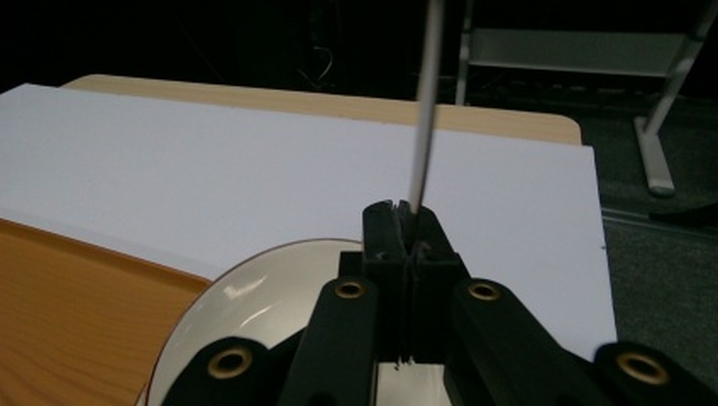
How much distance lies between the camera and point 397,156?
35.0cm

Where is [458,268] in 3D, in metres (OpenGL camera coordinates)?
(0.021, -0.014, -0.076)

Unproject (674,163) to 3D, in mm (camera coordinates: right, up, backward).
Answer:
(1209, 151, -1396)

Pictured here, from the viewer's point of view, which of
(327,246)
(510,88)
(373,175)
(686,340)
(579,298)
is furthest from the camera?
(510,88)

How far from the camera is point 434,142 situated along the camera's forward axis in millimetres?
363

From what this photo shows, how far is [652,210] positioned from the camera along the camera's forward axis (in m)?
1.229

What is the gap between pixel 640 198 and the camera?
127.9cm

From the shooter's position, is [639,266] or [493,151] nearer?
[493,151]

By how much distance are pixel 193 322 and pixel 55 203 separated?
29.9 cm

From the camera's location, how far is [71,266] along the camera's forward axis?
27.7 centimetres

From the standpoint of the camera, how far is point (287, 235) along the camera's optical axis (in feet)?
0.936

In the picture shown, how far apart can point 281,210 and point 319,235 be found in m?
0.046

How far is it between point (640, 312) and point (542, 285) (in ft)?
3.250

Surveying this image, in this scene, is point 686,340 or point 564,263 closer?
point 564,263

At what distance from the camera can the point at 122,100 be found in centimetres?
51.0

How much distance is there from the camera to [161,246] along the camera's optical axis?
29.0cm

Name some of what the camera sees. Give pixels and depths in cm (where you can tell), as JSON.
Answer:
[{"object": "spoon", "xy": [424, 110]}, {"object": "saucer", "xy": [253, 296], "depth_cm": 17.1}]

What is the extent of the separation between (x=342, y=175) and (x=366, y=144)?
0.175 ft
